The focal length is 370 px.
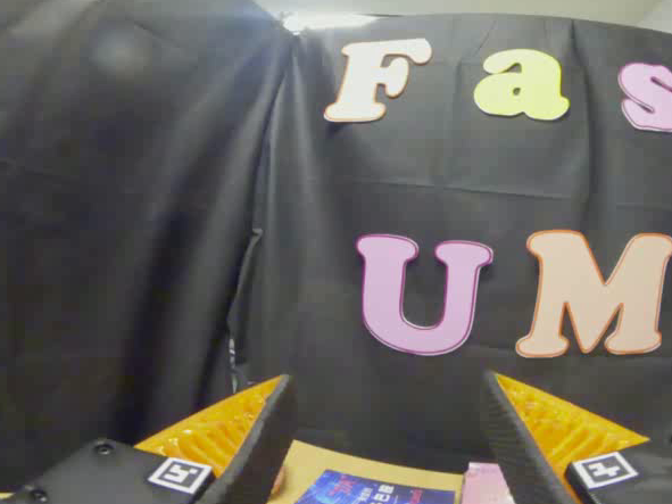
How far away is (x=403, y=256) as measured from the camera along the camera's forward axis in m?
0.985

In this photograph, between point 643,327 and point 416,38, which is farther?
point 416,38

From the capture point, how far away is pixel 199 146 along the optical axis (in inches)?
37.78

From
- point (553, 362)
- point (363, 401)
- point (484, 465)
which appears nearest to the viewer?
point (484, 465)

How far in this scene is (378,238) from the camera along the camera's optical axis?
1016 mm

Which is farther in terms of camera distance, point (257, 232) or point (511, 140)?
point (257, 232)

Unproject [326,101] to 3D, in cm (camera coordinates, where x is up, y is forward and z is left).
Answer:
(55.8, 112.9, 4.5)

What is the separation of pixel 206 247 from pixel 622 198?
1136mm

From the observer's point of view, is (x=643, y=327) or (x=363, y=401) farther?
(x=363, y=401)

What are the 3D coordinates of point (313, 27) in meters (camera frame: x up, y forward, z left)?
(0.984, 1.201, 0.128)

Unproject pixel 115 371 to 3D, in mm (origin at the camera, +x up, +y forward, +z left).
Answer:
(-329, 745, 545)

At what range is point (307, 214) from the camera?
1.097 m

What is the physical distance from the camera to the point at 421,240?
0.977m

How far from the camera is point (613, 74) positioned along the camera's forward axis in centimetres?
75.4

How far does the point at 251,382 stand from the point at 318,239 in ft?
1.838

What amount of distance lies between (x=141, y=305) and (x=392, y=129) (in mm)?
877

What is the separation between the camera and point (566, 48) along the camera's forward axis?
81.7 cm

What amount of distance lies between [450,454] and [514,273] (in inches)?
24.89

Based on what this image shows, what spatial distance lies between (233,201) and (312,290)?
1.243 feet

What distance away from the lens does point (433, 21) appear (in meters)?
1.016

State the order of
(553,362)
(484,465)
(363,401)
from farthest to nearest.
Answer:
(363,401) → (553,362) → (484,465)

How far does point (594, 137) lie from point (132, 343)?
1.346 meters

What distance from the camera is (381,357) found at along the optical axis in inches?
39.26
